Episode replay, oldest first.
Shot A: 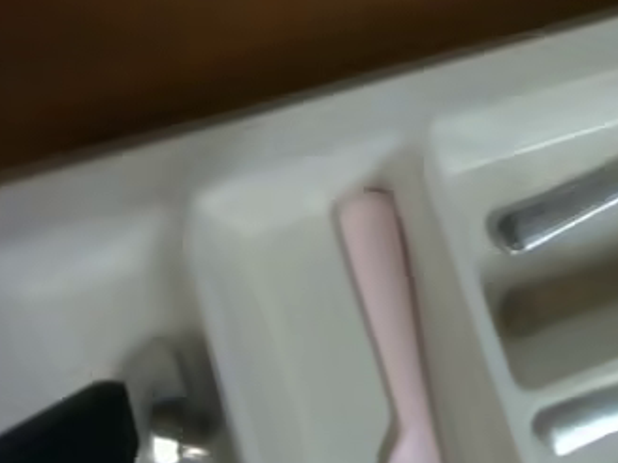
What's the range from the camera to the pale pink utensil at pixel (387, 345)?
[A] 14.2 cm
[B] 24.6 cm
[B]
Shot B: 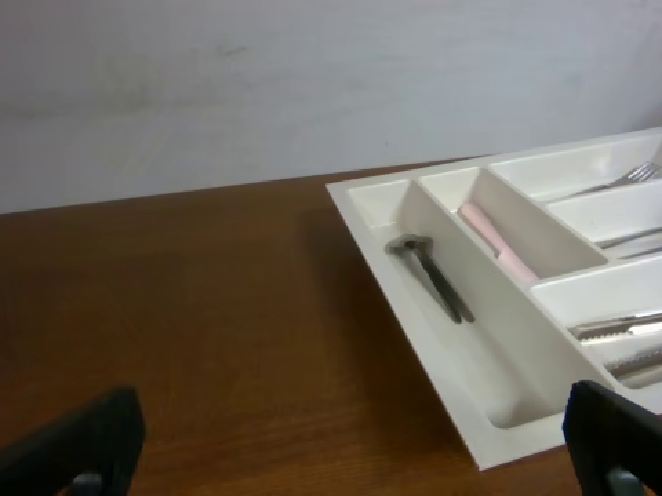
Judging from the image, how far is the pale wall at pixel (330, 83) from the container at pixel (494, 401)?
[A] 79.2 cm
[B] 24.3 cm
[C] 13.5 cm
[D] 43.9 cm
[D]
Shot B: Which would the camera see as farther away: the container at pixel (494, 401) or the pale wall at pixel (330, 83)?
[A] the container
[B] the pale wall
[B]
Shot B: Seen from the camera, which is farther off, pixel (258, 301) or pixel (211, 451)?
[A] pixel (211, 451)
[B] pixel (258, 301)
[B]
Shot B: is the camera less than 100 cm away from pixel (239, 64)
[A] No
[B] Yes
[B]
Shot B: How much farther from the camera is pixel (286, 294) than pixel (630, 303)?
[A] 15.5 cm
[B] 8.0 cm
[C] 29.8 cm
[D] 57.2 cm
[B]
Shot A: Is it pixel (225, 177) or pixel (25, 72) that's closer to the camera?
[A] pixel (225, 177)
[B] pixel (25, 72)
[A]
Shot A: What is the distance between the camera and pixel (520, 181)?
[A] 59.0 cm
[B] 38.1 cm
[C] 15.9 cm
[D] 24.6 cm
[D]
